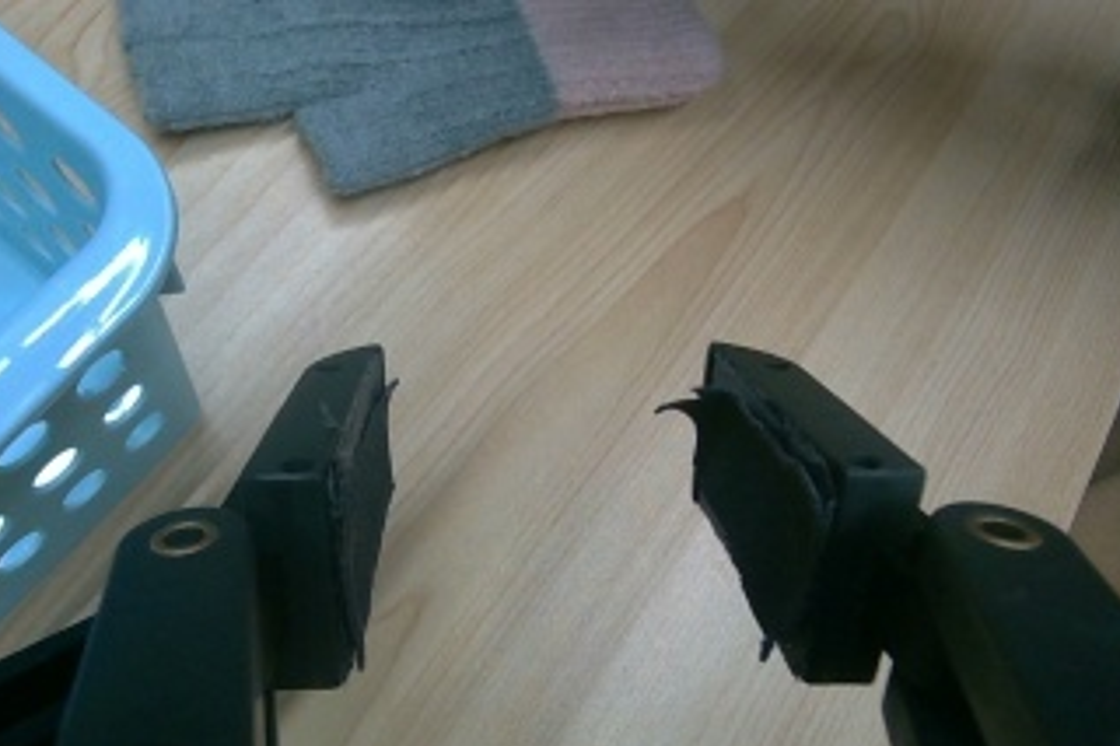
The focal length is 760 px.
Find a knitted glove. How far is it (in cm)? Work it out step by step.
Location: (414, 78)
Endpoints: (145, 98), (684, 98)
Span in the image = 684 - 145 = 539 px
Actual span ≈ 14.6 cm
Depth = focal length * actual span / span in the image = 760 * 14.6 / 539 = 20.6 cm
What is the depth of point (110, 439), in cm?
13.6
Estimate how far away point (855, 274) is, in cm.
21.6
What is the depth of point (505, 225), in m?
0.201
